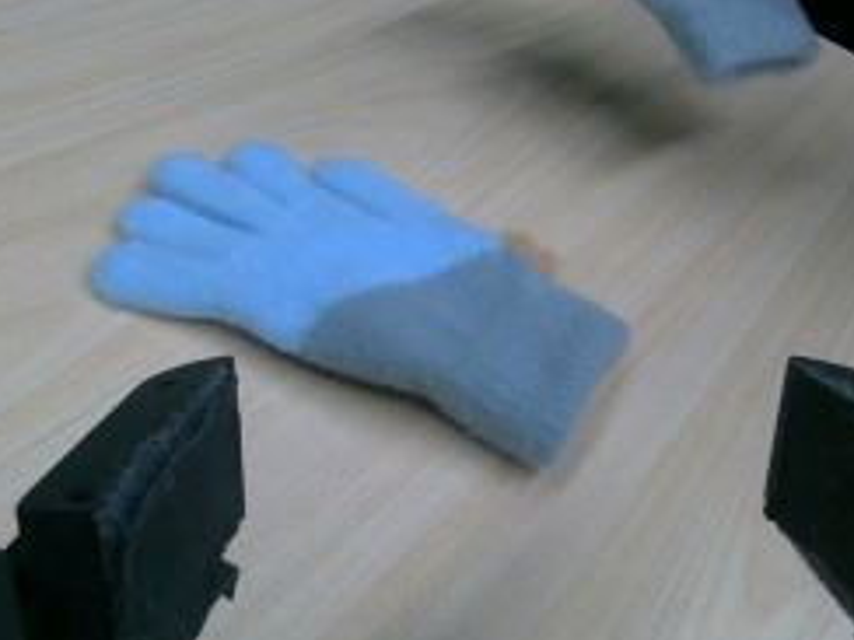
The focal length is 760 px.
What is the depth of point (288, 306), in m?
0.181
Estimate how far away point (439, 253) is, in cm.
20.5
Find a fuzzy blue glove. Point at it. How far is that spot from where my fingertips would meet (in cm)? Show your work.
Where the fingertips would meet: pixel (510, 400), depth ~ 11.2 cm
Fuzzy blue glove: pixel (285, 250), depth ~ 19.6 cm
Forward = object depth - fingertip depth = 19.6 - 11.2 = 8.4 cm
Right of the fingertips ~ -5.0 cm
Down from the fingertips ~ -3.4 cm
Distance = sqrt(forward**2 + right**2 + down**2) = sqrt(8.4**2 + (-5.0)**2 + (-3.4)**2) = 10.3 cm
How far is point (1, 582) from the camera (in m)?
0.062
